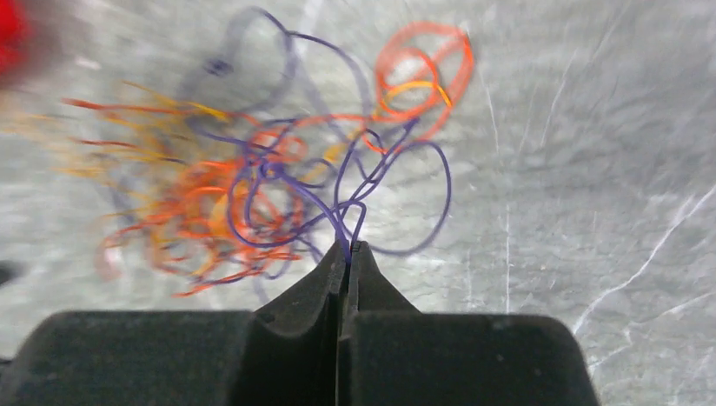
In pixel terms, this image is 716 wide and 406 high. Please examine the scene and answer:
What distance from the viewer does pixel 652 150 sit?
7.49 inches

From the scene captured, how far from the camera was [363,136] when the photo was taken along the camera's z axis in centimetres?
22.4

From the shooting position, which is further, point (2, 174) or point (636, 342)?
point (2, 174)

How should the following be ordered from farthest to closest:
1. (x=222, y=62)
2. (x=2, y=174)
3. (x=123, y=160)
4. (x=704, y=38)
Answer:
(x=2, y=174) → (x=123, y=160) → (x=222, y=62) → (x=704, y=38)

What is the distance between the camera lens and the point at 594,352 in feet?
0.742

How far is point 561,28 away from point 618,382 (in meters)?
0.211

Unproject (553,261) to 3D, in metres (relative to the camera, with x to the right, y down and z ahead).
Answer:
(0.114, 0.034, 0.217)

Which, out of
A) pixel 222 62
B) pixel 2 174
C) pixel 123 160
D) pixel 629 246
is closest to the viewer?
pixel 629 246

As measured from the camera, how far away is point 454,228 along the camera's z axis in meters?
0.226

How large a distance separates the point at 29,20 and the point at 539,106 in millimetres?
332

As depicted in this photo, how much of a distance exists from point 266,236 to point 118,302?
15.2 centimetres

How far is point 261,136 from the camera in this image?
239 millimetres

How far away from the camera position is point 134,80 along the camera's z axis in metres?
0.250

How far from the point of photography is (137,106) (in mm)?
254

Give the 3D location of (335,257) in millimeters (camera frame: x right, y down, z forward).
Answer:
(-7, 17, 118)

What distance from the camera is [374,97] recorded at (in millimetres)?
216

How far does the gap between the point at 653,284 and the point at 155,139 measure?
0.321 metres

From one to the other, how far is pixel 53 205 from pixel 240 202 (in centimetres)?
16.3

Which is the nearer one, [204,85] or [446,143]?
[446,143]

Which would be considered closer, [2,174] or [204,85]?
[204,85]

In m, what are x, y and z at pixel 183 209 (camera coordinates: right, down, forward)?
(-0.123, 0.005, 0.268)

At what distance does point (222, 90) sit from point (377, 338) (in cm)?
23.7

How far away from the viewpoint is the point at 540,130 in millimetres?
201
